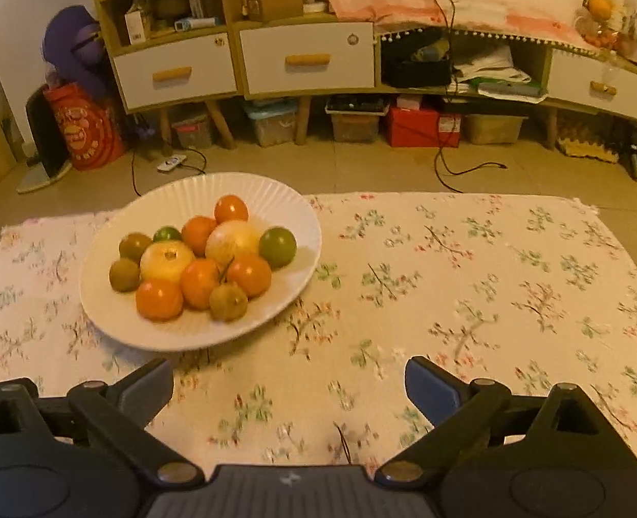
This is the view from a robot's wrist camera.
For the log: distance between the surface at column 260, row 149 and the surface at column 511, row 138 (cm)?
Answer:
83.7 cm.
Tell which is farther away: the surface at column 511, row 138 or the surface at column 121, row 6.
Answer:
The surface at column 511, row 138.
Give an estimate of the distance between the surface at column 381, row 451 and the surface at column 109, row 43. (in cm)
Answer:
120.3 cm.
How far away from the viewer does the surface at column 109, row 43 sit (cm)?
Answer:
87.4 cm.
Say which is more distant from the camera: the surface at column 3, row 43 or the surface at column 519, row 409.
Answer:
The surface at column 3, row 43.
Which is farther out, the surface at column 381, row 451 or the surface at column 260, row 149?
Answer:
The surface at column 260, row 149.
